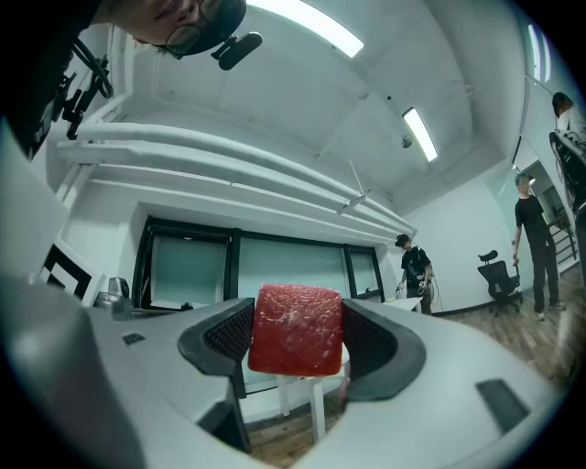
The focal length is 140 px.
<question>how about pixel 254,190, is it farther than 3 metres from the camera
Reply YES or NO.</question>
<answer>NO</answer>
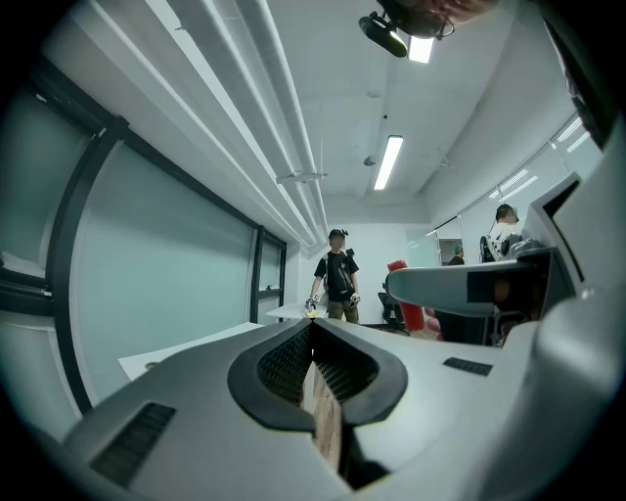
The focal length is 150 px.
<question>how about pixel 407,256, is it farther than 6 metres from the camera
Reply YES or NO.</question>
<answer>NO</answer>
